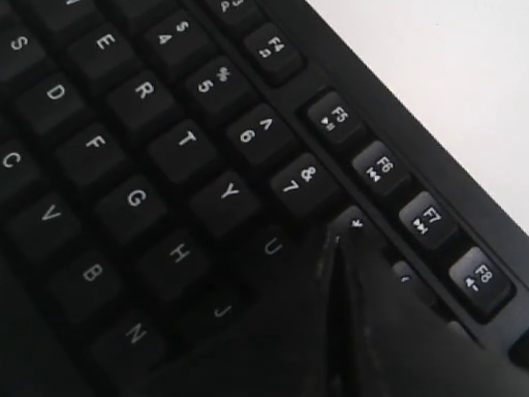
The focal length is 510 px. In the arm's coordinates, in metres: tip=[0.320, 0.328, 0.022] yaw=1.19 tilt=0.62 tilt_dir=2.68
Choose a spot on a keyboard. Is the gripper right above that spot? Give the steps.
Keyboard: at (191, 122)
Going straight down, the gripper lands at: (332, 289)
Offset right in the image ≈ -0.039 m
Offset up in the image ≈ 0.044 m
Image right, in the arm's axes = (cos(yaw), sin(yaw)) = (cos(1.19), sin(1.19)) = (0.372, 0.928)
Image up, in the arm's axes = (-sin(yaw), cos(yaw)) = (-0.928, 0.372)
Move = offset right × image right + offset up × image up = -0.039 × (0.372, 0.928) + 0.044 × (-0.928, 0.372) = (-0.055, -0.020) m
New position = tip + move = (0.320, 0.328) + (-0.055, -0.020) = (0.265, 0.308) m
Length of the move = √((-0.055)² + (-0.020)²) = 0.059 m
Lined up (within 0.02 m)? 0.059 ≥ 0.02, so no
